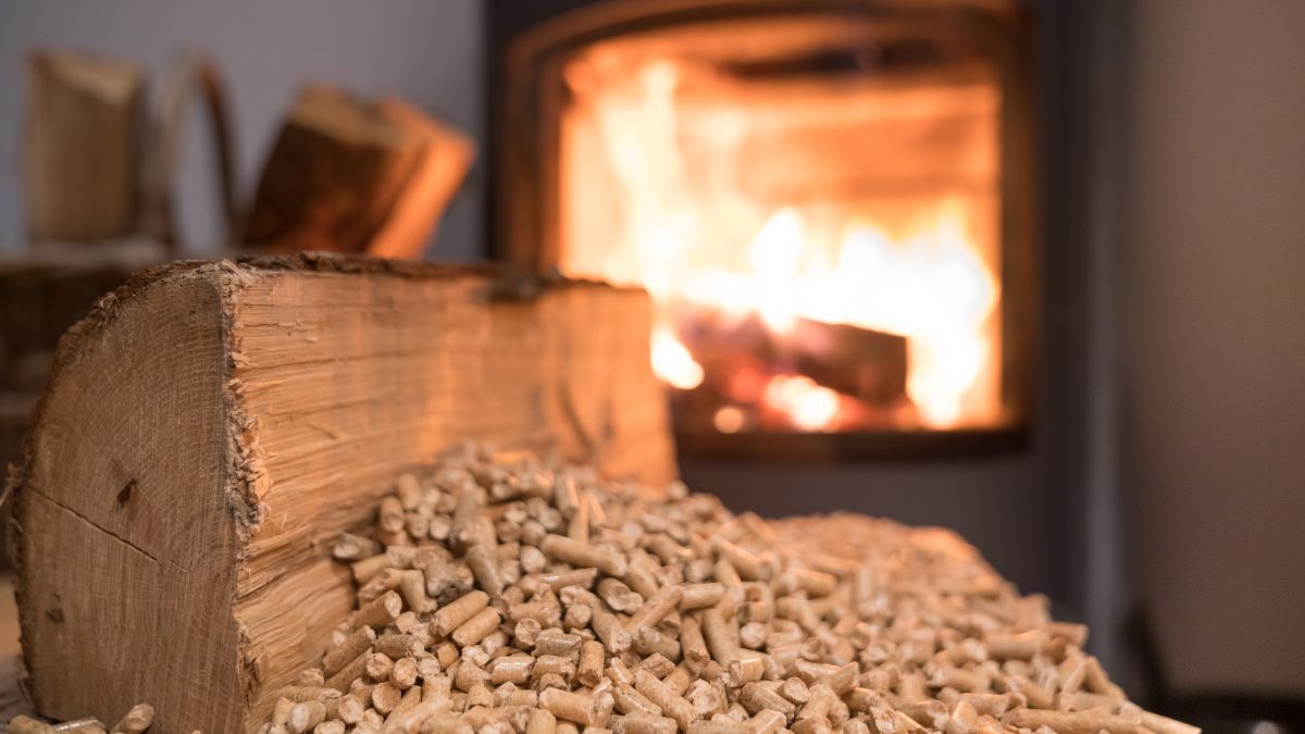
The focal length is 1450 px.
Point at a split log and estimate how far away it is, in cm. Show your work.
Location: (355, 177)
Edges: (253, 203), (470, 149)
Size in pixels = √((470 - 253)² + (203 - 149)²) = 224 px
Physical size ≈ 16.6 cm
Depth = focal length · physical size / size in pixels = 1450 · 16.6 / 224 = 107.5 cm
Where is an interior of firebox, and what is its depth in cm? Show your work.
Location: (796, 215)
Edges: (569, 56), (1011, 411)
Size in pixels = √((1011 - 569)² + (411 - 56)²) = 567 px
Physical size ≈ 48.0 cm
Depth = focal length · physical size / size in pixels = 1450 · 48.0 / 567 = 122.8 cm
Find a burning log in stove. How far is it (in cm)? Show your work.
Location: (792, 372)
Edges: (704, 370), (905, 377)
Size in pixels = √((905 - 704)² + (377 - 370)²) = 201 px
Physical size ≈ 16.6 cm
Depth = focal length · physical size / size in pixels = 1450 · 16.6 / 201 = 119.8 cm
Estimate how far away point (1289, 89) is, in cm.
77.0
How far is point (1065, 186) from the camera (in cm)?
117.0
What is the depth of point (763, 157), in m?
1.267
